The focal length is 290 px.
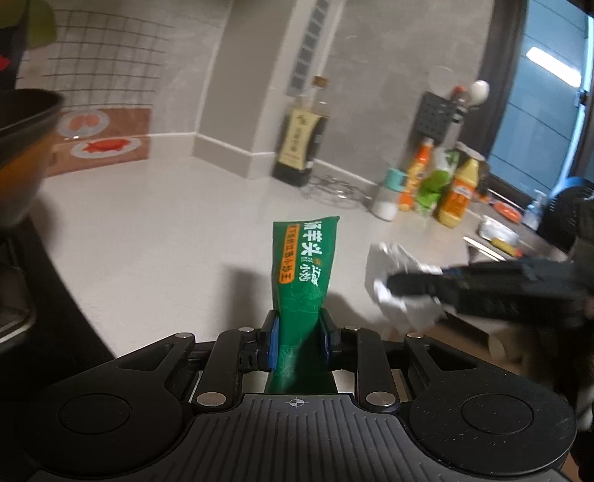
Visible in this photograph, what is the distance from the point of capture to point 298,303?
0.135 meters

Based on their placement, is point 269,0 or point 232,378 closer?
point 232,378

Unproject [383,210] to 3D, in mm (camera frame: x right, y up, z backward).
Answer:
(201, 71, -645)

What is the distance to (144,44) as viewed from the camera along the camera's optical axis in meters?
0.422

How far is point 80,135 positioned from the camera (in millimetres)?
407

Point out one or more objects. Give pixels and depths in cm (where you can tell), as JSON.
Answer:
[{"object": "white tissue", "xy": [415, 313]}, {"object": "sink", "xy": [479, 253], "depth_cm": 79.9}, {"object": "green snack wrapper", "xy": [300, 277], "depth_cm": 14.3}]

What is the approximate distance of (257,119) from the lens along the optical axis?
59.1 cm

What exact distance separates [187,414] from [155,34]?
0.662 metres

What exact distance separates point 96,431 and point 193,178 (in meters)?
0.557

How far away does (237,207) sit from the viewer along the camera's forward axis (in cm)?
47.8

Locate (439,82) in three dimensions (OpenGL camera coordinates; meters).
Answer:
(0.344, 0.386, -0.554)

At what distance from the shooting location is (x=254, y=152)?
0.625m

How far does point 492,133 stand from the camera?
3.017 feet

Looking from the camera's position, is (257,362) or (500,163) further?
(500,163)

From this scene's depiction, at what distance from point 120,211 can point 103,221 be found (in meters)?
0.037

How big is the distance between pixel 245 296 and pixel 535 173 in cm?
296.2

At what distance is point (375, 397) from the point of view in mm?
60

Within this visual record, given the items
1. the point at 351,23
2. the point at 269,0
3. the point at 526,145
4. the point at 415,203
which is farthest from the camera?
the point at 526,145
